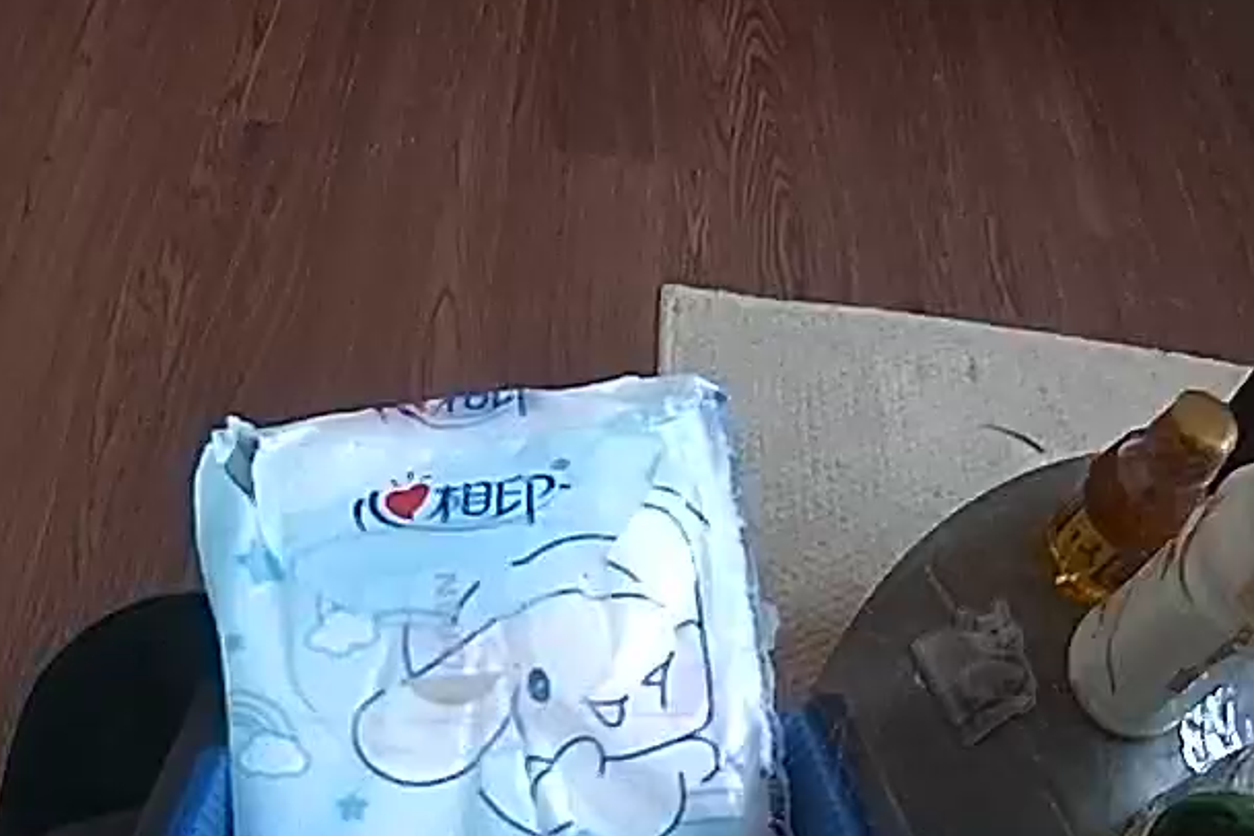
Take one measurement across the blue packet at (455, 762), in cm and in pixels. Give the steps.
Physical size ~ 4.9 cm
Edge pixels: (234, 784), (775, 731)
Size in the image = sqrt((775 - 234)**2 + (784 - 731)**2) = 544 px
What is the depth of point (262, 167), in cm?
83.0
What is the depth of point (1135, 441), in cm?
48.7
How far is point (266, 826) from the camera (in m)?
0.104
